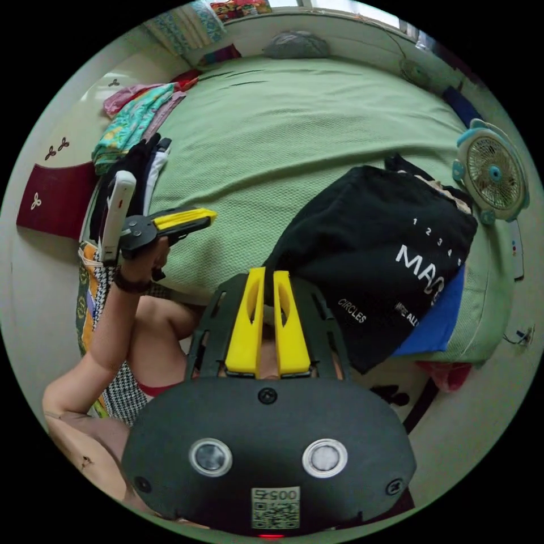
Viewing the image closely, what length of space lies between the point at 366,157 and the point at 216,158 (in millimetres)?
386

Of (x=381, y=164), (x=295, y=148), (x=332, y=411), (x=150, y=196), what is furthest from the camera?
(x=150, y=196)

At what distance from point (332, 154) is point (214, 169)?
299 mm

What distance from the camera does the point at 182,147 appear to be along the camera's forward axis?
0.38m

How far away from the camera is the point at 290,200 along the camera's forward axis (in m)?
0.31

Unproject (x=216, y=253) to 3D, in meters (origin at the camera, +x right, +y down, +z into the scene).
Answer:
(-0.125, -0.051, 0.339)

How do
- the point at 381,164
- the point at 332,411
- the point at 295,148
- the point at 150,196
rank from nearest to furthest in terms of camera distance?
the point at 332,411 < the point at 381,164 < the point at 295,148 < the point at 150,196

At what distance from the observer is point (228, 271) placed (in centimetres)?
33.0

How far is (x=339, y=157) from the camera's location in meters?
0.27

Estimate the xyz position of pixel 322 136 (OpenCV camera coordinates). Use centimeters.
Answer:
(12.7, -35.8, 30.4)

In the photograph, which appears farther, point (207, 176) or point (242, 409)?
point (207, 176)

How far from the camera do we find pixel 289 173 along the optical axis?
306mm

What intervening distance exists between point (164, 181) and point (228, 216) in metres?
0.30

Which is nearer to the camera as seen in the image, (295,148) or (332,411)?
(332,411)

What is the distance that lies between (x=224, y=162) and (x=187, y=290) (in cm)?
35.5

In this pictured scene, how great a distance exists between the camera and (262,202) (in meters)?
0.32

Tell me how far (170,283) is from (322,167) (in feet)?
1.58

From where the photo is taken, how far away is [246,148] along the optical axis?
340mm

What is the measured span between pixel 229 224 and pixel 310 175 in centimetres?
21.1

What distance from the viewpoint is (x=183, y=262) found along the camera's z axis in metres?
0.37

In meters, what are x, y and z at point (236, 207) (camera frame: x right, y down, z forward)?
(-0.083, -0.157, 0.338)

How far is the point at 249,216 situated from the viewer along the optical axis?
1.089ft

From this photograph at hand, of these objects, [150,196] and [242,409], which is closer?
[242,409]
